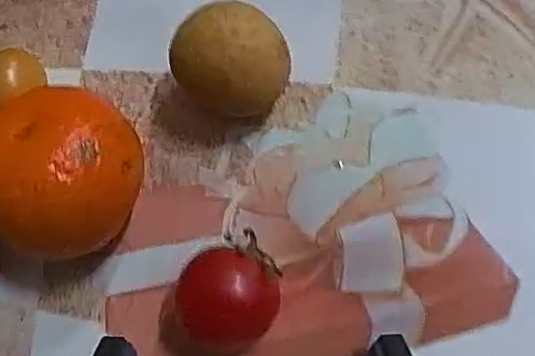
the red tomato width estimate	2.4 cm
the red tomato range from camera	11.6 cm
